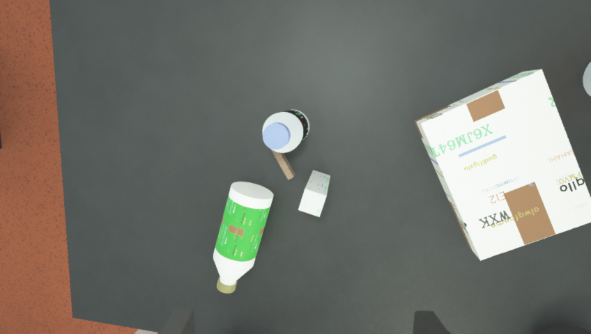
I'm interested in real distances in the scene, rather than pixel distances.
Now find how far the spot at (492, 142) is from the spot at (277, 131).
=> approximately 10.7 inches
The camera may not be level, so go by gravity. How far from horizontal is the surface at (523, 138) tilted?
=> approximately 0°
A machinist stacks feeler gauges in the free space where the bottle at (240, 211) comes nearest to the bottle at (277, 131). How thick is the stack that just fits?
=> approximately 3.1 inches
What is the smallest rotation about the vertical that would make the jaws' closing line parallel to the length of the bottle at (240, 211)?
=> approximately 75°
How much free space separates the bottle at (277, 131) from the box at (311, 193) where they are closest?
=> approximately 1.9 inches
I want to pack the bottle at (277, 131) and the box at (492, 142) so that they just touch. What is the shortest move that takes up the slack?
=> approximately 5.9 inches
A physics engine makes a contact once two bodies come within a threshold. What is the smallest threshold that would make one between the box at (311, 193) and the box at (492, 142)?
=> approximately 5.5 inches
